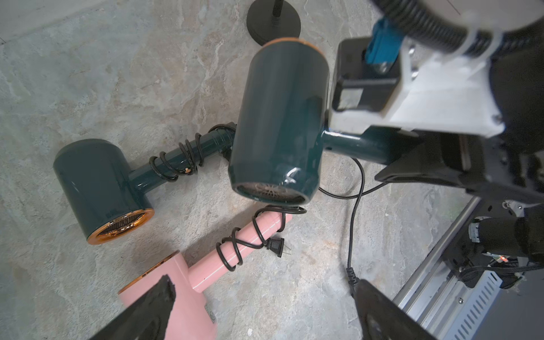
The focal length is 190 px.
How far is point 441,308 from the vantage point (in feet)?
1.113

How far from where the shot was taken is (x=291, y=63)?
149mm

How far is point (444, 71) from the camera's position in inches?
3.85

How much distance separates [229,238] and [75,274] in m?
0.209

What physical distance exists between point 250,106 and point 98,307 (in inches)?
12.35

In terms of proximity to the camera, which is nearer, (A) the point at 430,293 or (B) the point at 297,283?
(B) the point at 297,283

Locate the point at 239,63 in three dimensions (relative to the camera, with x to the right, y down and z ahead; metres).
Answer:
(-0.049, -0.205, 0.363)

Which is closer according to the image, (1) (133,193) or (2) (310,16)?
(1) (133,193)

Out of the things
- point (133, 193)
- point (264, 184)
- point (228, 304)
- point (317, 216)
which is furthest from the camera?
point (317, 216)

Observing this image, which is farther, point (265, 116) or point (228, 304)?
point (228, 304)

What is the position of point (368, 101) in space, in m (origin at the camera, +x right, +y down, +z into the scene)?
(0.065, -0.044, 0.118)

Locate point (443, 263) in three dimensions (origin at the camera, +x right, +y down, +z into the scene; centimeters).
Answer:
(34.1, 15.2, 36.1)

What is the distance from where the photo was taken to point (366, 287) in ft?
0.278

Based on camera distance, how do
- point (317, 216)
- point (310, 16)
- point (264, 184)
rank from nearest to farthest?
point (264, 184) < point (317, 216) < point (310, 16)

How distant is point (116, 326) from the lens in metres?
0.061

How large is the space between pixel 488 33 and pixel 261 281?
1.028 ft

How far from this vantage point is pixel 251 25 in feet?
1.239

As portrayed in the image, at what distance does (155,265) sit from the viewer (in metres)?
0.272

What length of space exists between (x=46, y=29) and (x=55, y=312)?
40.5 centimetres

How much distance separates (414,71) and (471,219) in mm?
452

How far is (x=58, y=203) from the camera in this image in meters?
0.265

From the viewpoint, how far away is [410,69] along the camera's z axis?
9.9 centimetres

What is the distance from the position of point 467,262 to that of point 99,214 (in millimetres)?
589
